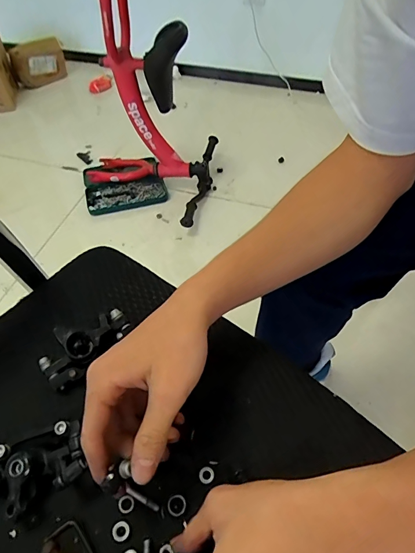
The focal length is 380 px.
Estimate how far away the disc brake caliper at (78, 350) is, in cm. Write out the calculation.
Edge pixels: (119, 309), (48, 383)
Real size ~ 9.2 cm
Size in the image = sqrt((119 - 48)**2 + (383 - 309)**2) = 103 px
Distance from the camera = focal length * real size / size in the image = 380 * 9.2 / 103 = 33.9 cm
